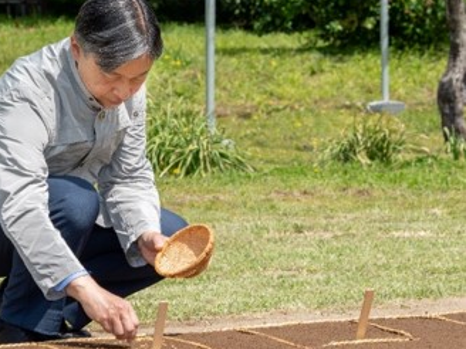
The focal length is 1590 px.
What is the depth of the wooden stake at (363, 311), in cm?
576.6
